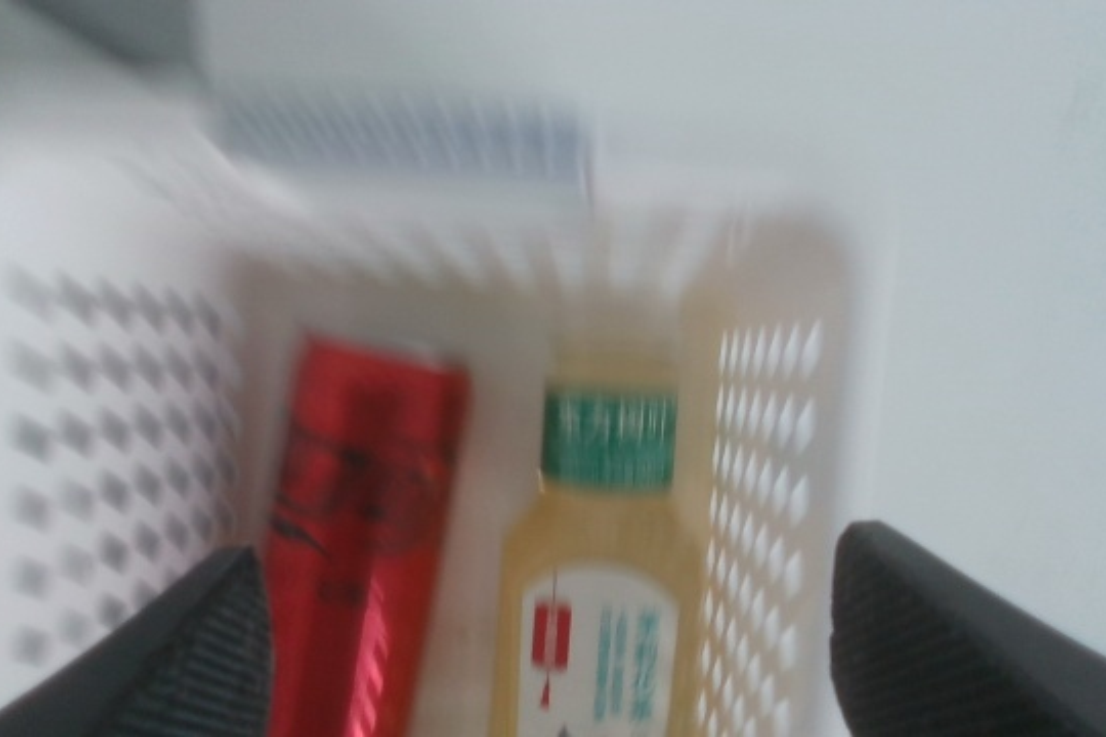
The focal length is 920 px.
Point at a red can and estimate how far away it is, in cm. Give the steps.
Position in the image: (355, 535)
Edges: (269, 531), (436, 562)
Apparent size = sqrt((436 - 269)**2 + (562 - 531)**2) = 170 px
Real size ~ 5.0 cm
Depth = focal length * real size / apparent size = 920 * 5.0 / 170 = 27.1 cm
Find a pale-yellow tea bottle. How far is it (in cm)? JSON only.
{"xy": [603, 584], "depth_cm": 24.8}
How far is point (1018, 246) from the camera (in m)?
0.310
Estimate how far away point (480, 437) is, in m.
0.297
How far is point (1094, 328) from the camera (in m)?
0.307
